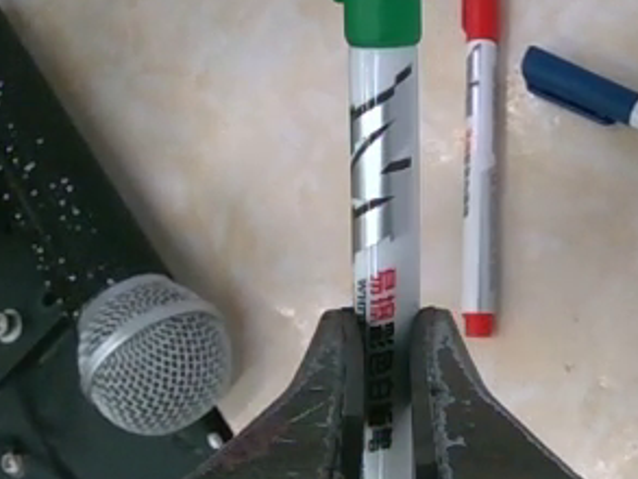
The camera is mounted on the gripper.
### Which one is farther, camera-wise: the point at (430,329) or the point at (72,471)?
point at (72,471)

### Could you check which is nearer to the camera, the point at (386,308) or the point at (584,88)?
point at (386,308)

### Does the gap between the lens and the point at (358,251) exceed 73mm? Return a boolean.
True

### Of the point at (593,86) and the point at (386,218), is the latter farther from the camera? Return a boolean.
False

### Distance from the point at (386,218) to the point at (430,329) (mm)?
19

